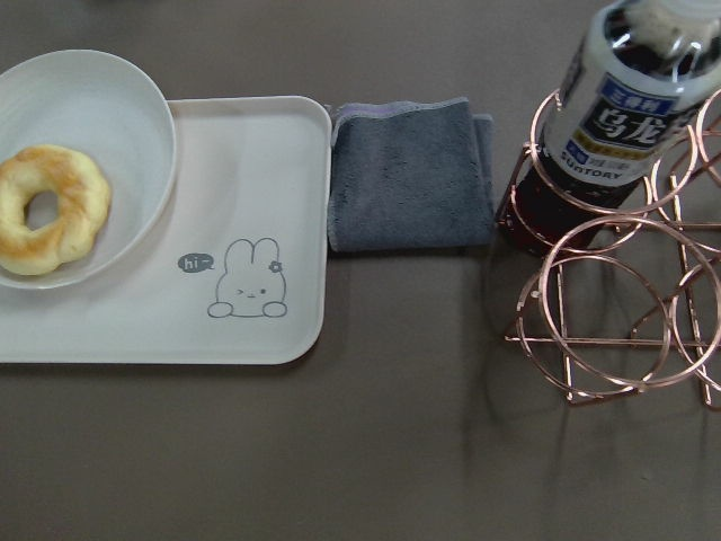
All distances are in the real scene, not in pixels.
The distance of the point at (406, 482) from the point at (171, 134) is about 306 mm.
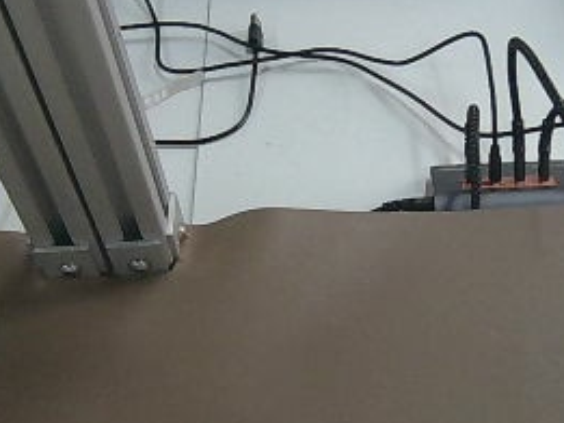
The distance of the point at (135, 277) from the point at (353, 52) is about 304 mm.
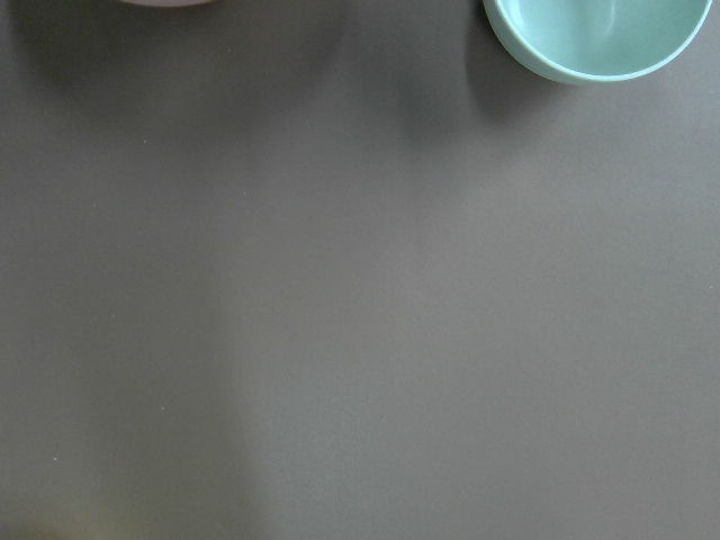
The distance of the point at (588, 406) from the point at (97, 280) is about 329 mm.
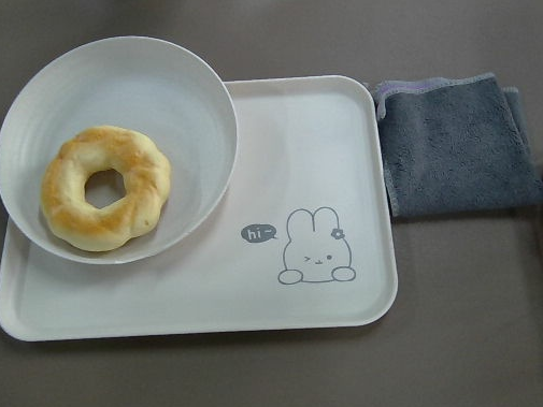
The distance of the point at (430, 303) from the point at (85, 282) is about 267 mm.
